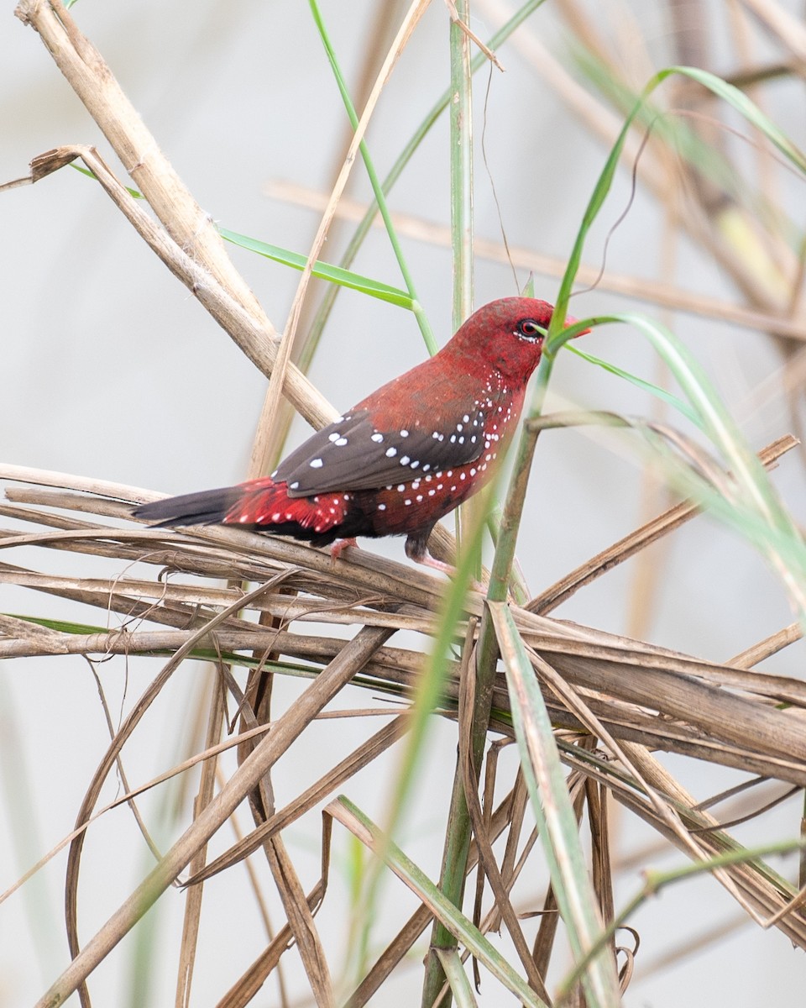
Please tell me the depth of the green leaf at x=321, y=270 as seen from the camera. approximately 30.6 centimeters
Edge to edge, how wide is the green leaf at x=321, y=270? approximately 0.4 centimeters
